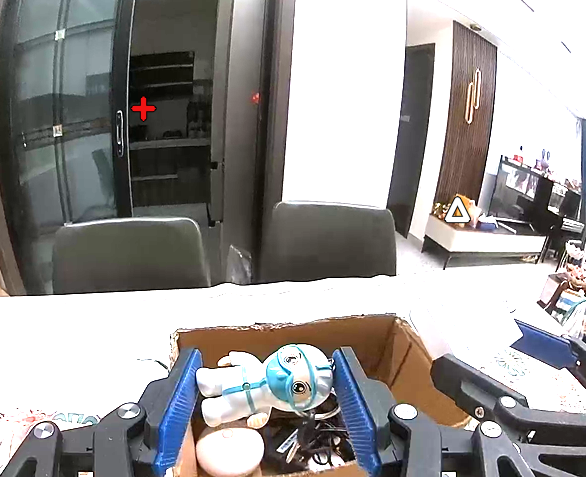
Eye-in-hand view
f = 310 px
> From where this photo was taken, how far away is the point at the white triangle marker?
8.1 feet
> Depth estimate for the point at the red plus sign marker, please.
9.1 feet
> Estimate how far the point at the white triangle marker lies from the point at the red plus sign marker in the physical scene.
10.7 feet
